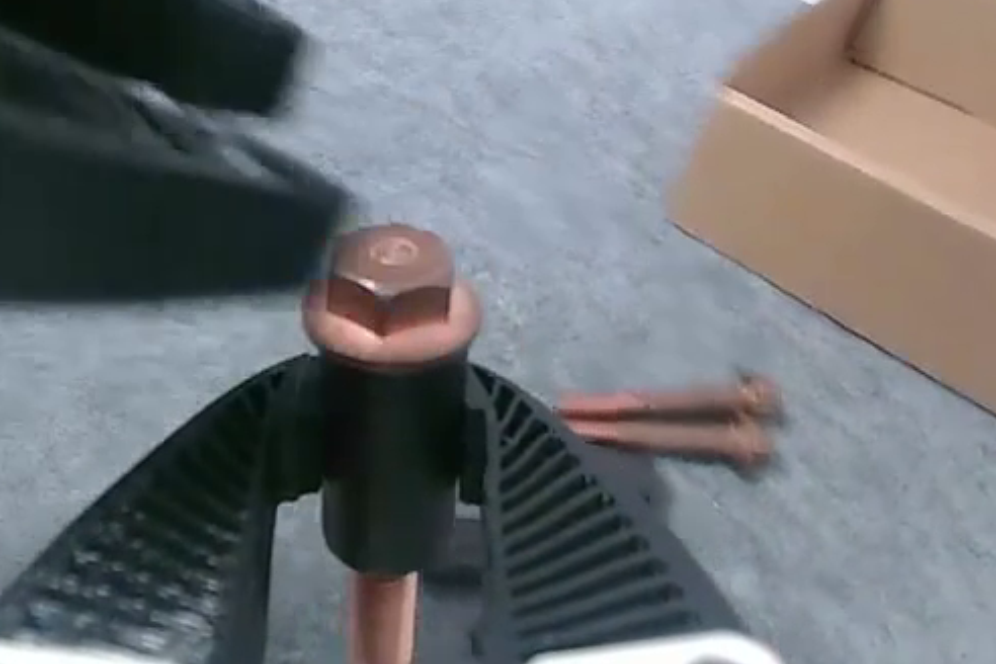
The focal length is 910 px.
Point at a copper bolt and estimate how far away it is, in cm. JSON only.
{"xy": [754, 397], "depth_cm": 30.4}
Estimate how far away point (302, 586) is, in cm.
25.9
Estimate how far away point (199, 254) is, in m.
0.107
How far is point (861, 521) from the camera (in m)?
0.292
